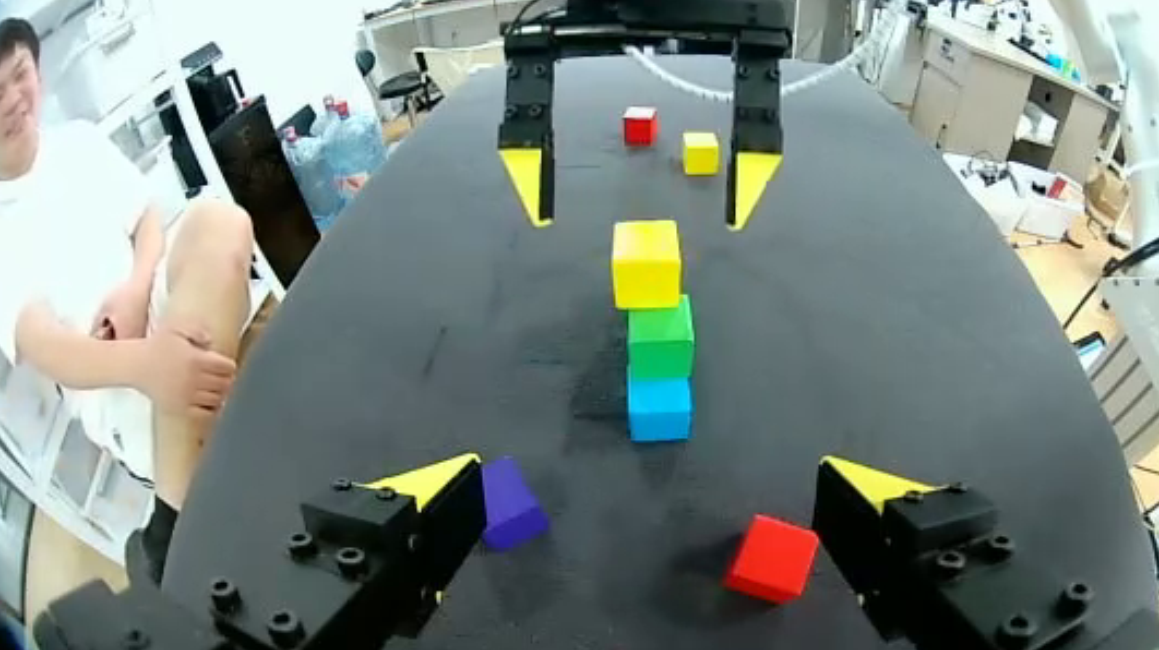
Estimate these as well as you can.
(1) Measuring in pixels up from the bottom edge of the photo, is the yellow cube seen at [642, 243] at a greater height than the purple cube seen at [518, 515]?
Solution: Yes.
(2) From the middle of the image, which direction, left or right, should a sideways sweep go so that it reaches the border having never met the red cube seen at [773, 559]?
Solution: Left.
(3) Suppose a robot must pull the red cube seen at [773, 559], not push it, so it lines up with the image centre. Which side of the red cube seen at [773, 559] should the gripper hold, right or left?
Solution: Left.
